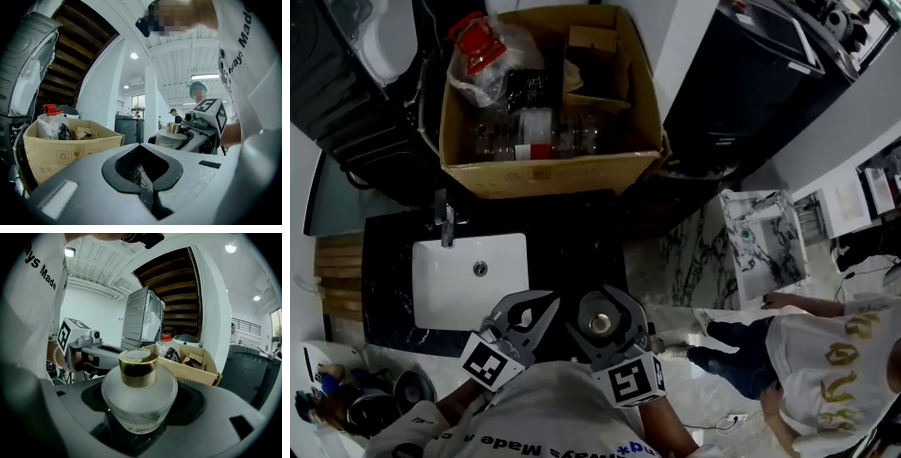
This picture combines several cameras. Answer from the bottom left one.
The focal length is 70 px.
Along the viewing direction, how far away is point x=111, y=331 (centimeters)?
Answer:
Roughly 242.3 cm from the viewpoint.
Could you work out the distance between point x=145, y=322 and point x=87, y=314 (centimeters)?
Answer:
Somewhere around 207.3 cm.
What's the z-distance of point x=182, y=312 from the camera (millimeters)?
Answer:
It's roughly 1567 mm from the lens.
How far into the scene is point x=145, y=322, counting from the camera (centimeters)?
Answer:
Somewhere near 89.4 cm.
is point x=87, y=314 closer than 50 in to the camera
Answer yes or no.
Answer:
no
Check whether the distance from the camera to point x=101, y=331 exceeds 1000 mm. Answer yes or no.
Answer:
yes
